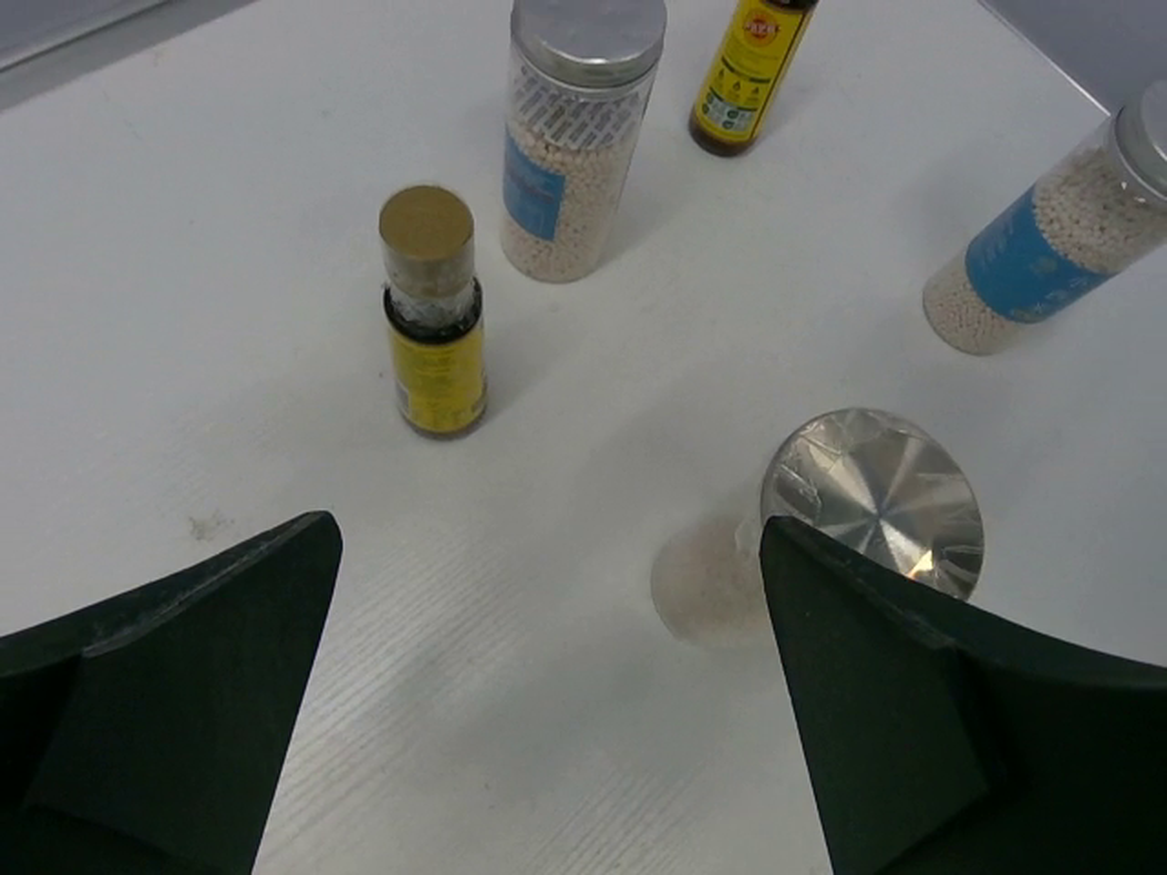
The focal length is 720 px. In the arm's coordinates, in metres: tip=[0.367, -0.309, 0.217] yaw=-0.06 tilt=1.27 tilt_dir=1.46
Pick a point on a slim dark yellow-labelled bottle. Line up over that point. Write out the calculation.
Slim dark yellow-labelled bottle: at (768, 28)
Where the gripper would land: (500, 641)
Error right in the picture ≈ 0.112 m
Error up in the picture ≈ 0.282 m
Picture right, in the arm's axes = (cos(yaw), sin(yaw)) = (cos(-0.06), sin(-0.06)) = (0.998, -0.060)
Picture up, in the arm's axes = (-sin(yaw), cos(yaw)) = (0.060, 0.998)
Move = error right · picture right + error up · picture up = 0.112 · (0.998, -0.060) + 0.282 · (0.060, 0.998) = (0.129, 0.275) m
Target = tip + move = (0.367, -0.309) + (0.129, 0.275) = (0.496, -0.034) m
Distance to move = √(0.129² + 0.275²) = 0.304 m
Lined up before the move (within 0.02 m)? 0.304 ≥ 0.02, so no
